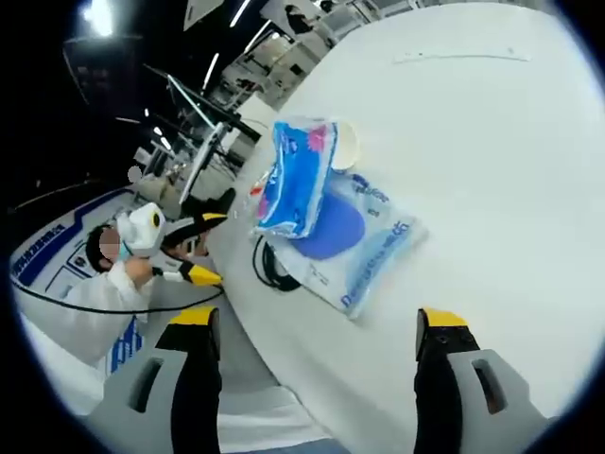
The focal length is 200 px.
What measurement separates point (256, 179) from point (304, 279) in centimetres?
34.7

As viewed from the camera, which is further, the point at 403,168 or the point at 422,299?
the point at 403,168

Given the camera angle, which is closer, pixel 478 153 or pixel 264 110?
pixel 478 153

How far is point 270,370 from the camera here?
0.668 ft

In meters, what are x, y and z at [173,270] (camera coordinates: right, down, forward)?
(-0.198, 0.070, 0.226)

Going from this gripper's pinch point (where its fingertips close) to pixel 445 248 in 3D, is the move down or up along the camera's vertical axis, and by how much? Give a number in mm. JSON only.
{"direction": "up", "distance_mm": 33}

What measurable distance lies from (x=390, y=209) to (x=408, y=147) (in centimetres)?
8.8

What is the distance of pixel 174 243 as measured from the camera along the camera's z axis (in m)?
0.298

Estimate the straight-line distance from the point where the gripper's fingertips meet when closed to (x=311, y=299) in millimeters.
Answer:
92

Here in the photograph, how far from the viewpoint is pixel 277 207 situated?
21.4 cm

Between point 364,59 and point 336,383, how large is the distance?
0.652 m

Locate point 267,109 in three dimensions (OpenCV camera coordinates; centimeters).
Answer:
(-48.2, -118.6, 184.2)

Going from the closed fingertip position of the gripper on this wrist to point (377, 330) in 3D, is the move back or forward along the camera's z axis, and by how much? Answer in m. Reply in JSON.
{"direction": "forward", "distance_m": 0.021}

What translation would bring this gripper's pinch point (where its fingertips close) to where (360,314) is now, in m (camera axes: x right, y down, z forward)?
(0.032, 0.031, 0.039)

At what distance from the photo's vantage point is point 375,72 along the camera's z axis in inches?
12.72

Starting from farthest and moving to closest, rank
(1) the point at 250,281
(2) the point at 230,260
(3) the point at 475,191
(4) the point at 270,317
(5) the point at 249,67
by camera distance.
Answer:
(5) the point at 249,67
(2) the point at 230,260
(1) the point at 250,281
(4) the point at 270,317
(3) the point at 475,191

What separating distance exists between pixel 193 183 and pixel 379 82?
1.754 ft

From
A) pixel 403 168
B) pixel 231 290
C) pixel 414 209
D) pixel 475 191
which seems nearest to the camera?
pixel 475 191

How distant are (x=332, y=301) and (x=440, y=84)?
1.052ft

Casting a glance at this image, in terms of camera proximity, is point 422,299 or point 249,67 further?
point 249,67

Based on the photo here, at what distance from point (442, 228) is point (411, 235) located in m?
0.030

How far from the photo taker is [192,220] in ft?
1.078

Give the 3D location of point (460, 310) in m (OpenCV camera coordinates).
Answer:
(0.111, 0.067, 0.109)

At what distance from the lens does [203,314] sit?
89 mm

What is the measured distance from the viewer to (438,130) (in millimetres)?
181

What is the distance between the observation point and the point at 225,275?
15.31 inches

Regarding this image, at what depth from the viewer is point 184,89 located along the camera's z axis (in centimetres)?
47.4
